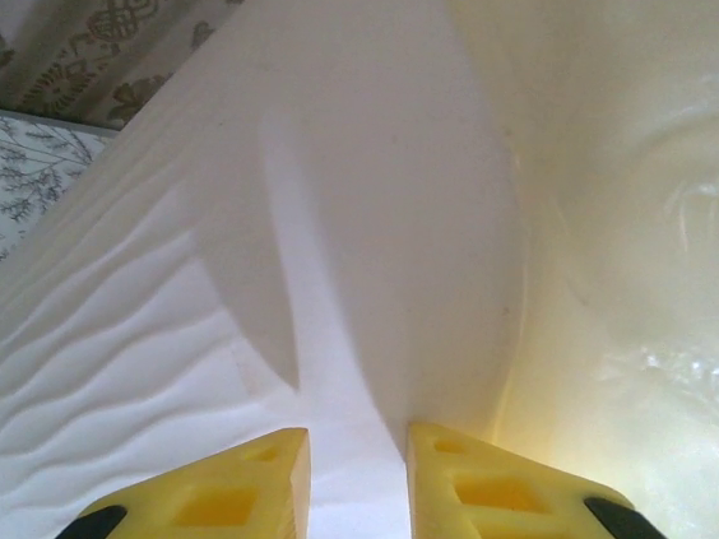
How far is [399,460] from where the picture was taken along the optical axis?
0.10 metres

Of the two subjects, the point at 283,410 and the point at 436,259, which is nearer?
the point at 436,259

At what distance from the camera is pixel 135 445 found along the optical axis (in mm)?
141

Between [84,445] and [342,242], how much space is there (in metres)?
0.12

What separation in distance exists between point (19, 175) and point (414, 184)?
291mm

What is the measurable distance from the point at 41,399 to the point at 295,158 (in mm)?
128

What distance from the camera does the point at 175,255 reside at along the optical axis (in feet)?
0.42

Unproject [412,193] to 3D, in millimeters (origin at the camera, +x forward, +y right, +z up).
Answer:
(91, 10, 14)

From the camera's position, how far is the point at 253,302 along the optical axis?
0.11 meters

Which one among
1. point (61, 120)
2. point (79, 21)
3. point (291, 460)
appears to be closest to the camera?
point (291, 460)

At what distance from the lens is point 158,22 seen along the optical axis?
30.8cm

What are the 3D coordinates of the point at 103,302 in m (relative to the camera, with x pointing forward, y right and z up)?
(0.143, -0.075, -0.010)

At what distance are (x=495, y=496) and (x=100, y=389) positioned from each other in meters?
0.12

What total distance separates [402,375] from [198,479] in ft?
0.14

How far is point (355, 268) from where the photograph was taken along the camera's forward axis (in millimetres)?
98

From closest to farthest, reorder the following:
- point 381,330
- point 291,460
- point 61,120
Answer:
point 291,460 → point 381,330 → point 61,120

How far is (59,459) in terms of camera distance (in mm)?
161

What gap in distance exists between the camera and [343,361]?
102 millimetres

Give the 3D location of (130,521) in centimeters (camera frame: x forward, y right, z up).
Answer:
(6.0, -2.8, -3.1)

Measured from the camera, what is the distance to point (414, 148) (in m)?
0.09

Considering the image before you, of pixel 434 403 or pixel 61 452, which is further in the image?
pixel 61 452

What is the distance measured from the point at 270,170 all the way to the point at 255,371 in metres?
0.05

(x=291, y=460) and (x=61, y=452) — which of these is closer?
(x=291, y=460)
